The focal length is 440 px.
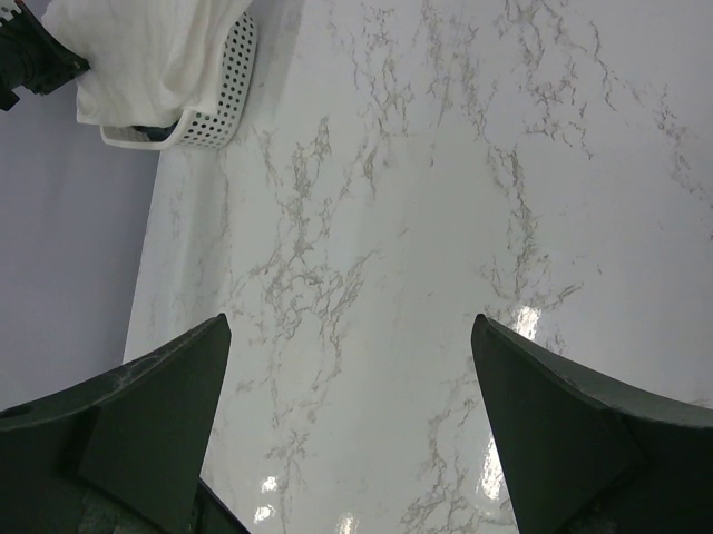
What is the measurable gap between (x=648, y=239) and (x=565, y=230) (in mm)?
50

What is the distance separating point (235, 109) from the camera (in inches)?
22.72

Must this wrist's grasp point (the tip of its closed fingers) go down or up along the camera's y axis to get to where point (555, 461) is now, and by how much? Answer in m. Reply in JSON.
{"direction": "down", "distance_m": 0.020}

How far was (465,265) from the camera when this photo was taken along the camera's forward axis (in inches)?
13.64

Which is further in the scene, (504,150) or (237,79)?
(237,79)

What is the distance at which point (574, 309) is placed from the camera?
0.288 m

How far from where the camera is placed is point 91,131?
74.8 centimetres

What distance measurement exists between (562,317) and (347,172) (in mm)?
250

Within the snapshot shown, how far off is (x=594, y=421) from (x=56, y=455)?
87mm

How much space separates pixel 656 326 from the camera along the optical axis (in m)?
0.257

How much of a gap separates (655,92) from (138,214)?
821mm

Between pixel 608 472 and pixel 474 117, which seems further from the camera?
pixel 474 117

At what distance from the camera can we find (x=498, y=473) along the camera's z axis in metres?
0.312

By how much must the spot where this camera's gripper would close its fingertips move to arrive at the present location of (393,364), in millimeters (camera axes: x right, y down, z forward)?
(36, 64, 235)

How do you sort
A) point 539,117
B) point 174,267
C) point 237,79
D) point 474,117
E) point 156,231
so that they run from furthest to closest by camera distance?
point 156,231, point 174,267, point 237,79, point 474,117, point 539,117

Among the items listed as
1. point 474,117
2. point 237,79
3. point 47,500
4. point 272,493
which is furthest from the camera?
point 237,79

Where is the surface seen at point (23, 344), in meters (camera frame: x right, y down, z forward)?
(-0.567, 0.131, 0.738)

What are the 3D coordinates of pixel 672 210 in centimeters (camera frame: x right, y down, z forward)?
(19.0, -3.4, 25.7)

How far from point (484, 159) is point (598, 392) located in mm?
288

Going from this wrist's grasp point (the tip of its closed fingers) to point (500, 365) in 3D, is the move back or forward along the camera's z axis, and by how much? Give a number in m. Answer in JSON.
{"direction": "back", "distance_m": 0.025}

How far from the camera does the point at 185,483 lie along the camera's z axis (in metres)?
0.113

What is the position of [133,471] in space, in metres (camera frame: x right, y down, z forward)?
(-0.044, 0.041, 0.086)

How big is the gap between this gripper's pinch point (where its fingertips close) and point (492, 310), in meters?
0.207

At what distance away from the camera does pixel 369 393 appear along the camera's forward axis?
39.9 centimetres

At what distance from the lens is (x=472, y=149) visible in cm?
35.2

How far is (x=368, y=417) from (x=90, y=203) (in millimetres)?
660

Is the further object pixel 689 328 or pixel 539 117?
pixel 539 117
